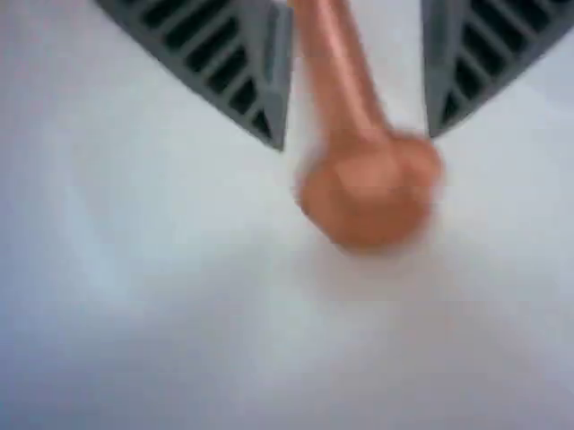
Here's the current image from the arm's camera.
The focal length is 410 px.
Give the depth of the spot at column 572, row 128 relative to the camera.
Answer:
Estimated at 120mm.
